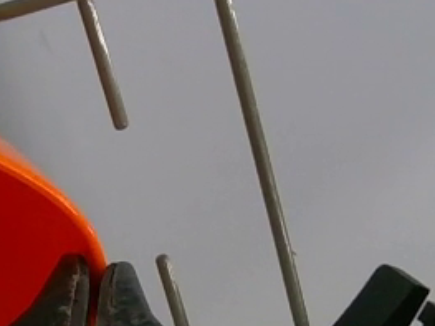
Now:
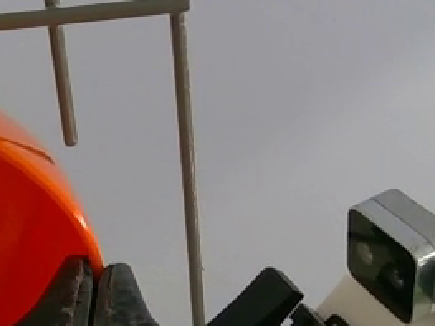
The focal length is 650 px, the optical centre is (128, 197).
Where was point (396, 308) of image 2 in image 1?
out of view
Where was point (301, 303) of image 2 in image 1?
[429, 300]
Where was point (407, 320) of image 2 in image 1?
out of view
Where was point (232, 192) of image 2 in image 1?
[356, 216]
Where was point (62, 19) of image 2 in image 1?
out of view
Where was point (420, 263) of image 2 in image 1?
out of view
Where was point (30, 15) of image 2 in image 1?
out of view
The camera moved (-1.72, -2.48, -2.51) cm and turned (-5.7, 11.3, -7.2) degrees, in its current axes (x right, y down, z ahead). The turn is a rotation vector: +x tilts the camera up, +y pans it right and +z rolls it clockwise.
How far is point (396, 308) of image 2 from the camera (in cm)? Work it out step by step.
Match in image 1: out of view, so can't triangulate
Estimated depth ≈ 26.6 cm
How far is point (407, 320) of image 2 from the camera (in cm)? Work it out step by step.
Match in image 1: out of view, so can't triangulate
Estimated depth ≈ 26.2 cm
